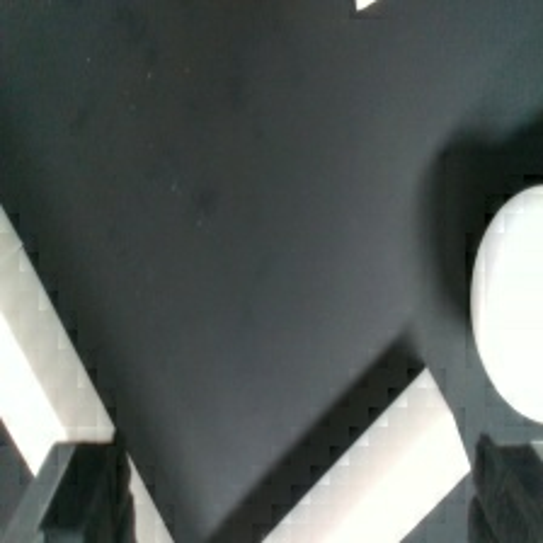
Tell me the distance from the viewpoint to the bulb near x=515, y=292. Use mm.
167 mm

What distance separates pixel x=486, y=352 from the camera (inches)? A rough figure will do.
7 in

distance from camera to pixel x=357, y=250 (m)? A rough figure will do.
0.20 m

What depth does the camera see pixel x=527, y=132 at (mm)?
195 mm

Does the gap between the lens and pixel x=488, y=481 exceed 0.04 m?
Yes

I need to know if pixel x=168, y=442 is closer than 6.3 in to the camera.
No

